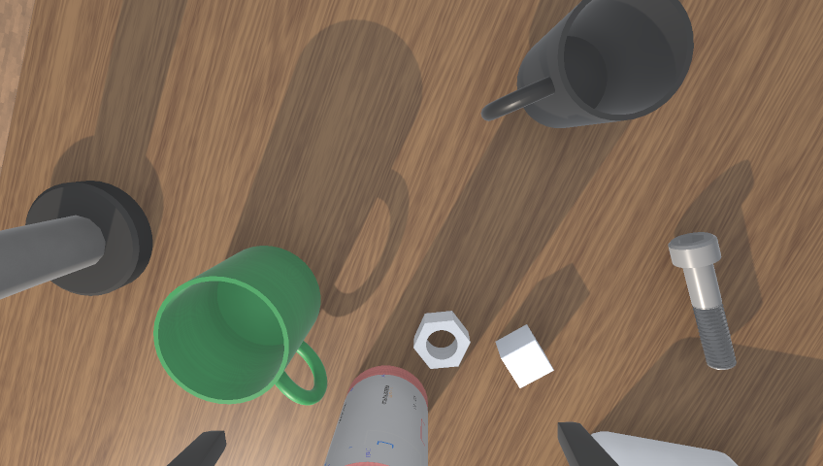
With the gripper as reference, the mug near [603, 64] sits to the right.
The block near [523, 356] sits 25.3 centimetres from the gripper's fingertips.
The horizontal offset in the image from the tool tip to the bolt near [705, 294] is 21.5 centimetres to the right.
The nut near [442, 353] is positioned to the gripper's right.
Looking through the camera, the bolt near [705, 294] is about 32.1 centimetres away.
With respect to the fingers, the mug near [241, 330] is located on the left.
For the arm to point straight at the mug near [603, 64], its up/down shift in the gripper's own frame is 11.7 centimetres up.
